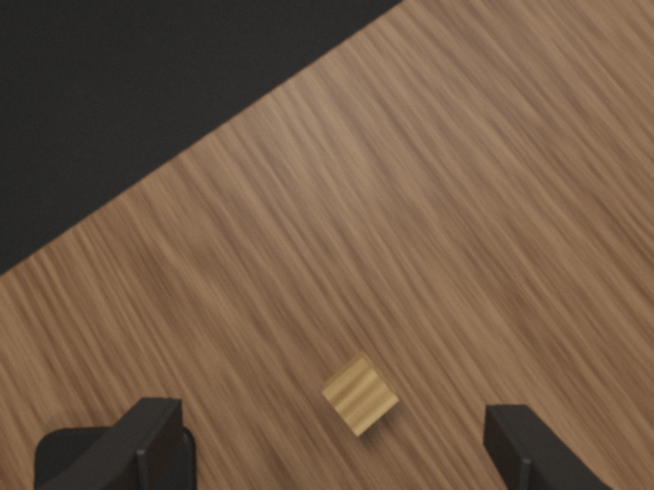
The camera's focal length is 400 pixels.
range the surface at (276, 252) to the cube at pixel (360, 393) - 3.0 inches
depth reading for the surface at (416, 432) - 7.2 inches
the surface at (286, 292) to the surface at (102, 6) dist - 59.8 inches
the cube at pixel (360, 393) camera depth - 6.5 inches
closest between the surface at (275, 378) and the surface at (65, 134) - the surface at (275, 378)
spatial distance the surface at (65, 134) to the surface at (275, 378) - 54.2 inches
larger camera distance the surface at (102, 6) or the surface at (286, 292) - the surface at (102, 6)
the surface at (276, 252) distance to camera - 7.8 inches
